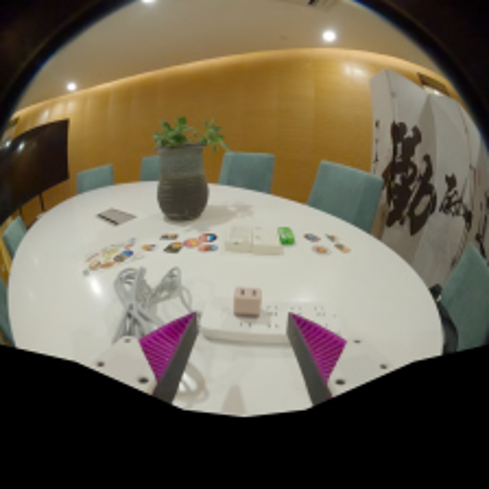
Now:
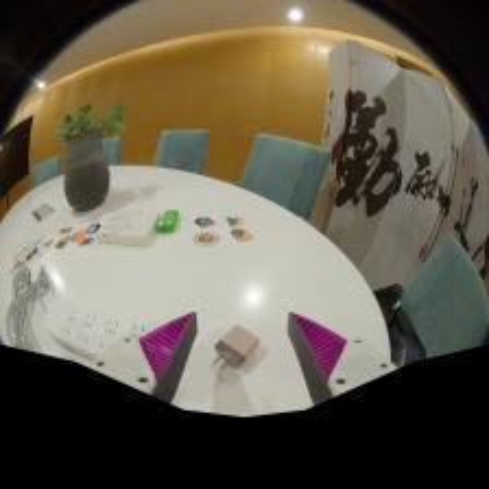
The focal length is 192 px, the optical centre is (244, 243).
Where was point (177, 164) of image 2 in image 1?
[244, 185]
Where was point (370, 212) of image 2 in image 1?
[413, 231]
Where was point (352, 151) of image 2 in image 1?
[399, 178]
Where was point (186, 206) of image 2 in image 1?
[289, 224]
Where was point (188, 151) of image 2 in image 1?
[255, 173]
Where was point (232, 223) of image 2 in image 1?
[332, 239]
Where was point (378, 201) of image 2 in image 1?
[419, 221]
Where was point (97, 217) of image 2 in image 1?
[205, 227]
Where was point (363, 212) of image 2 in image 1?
[408, 231]
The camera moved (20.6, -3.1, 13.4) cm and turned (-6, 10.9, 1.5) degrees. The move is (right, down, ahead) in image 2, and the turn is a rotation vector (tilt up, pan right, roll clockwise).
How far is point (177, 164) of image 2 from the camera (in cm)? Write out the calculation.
Same point in image 1: (244, 185)
Lens distortion: too large to triangulate
Estimated depth ≈ 132.0 cm
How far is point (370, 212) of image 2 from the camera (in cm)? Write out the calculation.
Same point in image 1: (413, 231)
Lens distortion: too large to triangulate
Estimated depth ≈ 103.2 cm
